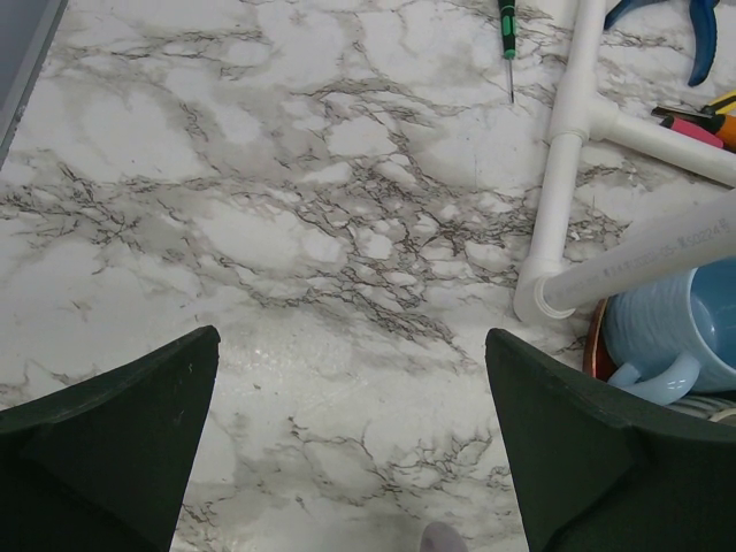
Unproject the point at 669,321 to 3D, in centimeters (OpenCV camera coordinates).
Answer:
(19.6, 2.6, 29.4)

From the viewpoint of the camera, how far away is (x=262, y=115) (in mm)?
379

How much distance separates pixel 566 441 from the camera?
0.291 ft

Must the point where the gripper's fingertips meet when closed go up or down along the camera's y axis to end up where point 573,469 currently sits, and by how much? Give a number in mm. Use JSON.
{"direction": "down", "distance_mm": 17}

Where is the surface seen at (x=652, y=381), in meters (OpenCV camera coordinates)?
(0.178, 0.063, 0.284)

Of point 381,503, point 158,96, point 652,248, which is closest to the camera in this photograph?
point 652,248

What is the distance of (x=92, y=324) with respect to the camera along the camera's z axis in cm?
31.8

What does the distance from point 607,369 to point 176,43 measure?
450 mm

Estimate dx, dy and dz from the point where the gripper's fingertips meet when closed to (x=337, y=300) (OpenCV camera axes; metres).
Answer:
(-0.019, -0.004, 0.196)

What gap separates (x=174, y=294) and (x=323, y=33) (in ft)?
0.881

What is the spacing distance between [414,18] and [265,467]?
41.3cm

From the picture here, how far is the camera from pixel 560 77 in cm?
43.0

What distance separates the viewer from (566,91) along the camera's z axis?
15.55 inches

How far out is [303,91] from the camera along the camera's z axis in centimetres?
39.0

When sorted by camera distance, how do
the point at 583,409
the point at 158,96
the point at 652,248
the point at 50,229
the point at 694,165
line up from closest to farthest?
the point at 583,409
the point at 652,248
the point at 50,229
the point at 158,96
the point at 694,165

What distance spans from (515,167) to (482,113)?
0.059 meters

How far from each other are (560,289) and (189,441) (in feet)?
0.802

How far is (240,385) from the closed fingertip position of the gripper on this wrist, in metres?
0.200

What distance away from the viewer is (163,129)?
1.196 feet

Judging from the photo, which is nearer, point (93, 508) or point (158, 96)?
point (93, 508)

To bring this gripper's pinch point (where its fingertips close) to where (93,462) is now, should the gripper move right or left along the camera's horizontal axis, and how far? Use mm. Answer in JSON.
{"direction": "left", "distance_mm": 45}

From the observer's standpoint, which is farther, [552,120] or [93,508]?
[552,120]

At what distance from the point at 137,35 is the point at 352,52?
0.186 m

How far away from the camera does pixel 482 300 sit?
0.360 metres

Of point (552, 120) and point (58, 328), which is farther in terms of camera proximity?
point (552, 120)

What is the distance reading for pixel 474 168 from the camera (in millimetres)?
392

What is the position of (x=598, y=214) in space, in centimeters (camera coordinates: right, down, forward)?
(20.0, -5.9, 39.6)
